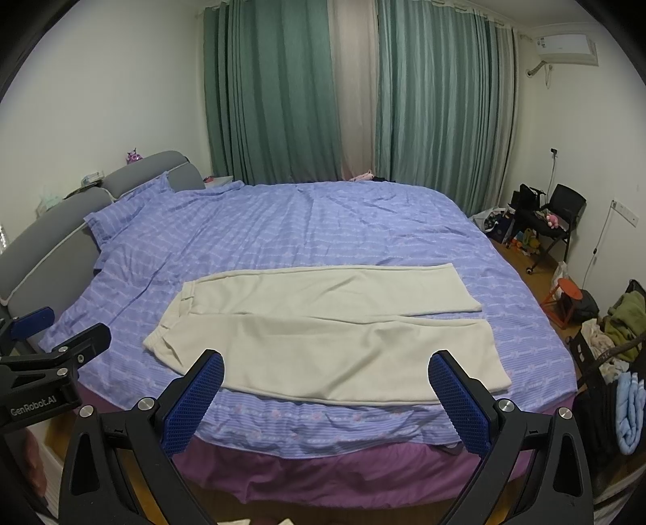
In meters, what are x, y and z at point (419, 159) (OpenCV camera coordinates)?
(0.923, -1.167, 2.151)

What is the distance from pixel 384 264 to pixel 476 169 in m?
2.244

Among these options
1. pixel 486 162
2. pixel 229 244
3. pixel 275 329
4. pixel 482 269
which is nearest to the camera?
pixel 275 329

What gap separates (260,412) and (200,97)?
115.67 inches

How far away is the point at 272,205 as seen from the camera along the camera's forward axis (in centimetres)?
130.0

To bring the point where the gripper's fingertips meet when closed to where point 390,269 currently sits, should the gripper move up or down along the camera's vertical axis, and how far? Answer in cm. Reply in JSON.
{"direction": "up", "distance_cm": 5.9}

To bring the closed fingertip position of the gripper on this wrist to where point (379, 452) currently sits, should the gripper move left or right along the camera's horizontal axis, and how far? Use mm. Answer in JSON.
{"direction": "right", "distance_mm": 107}

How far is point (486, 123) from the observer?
1816 mm

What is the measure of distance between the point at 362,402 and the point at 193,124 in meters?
2.808

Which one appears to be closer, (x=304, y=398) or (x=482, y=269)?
(x=304, y=398)

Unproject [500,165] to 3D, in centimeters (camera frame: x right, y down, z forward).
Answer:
(193.3, -124.2, 206.3)

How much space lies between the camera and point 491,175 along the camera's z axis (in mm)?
2181

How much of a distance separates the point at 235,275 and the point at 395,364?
22.28 inches

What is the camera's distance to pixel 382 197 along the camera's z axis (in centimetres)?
139.3

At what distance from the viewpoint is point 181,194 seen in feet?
3.957

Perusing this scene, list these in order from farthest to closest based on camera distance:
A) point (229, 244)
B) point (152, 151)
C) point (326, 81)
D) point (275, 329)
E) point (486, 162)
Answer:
point (486, 162)
point (326, 81)
point (152, 151)
point (229, 244)
point (275, 329)

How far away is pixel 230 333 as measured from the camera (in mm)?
596

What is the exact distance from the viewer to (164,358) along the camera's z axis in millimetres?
510

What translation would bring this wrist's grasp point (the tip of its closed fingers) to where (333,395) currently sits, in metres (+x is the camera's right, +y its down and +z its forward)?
(0.013, 0.208, 0.343)

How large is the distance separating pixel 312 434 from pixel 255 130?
2.569m

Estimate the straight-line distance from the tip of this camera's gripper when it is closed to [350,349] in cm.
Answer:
44.8

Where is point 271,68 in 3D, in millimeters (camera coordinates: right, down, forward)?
(-531, -2023, 1738)

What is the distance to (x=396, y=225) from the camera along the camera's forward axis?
42.09 inches

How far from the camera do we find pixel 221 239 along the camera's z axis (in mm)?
997

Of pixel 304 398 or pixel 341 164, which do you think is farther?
pixel 341 164

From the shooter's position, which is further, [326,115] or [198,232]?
[326,115]

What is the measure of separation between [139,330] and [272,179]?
2.230m
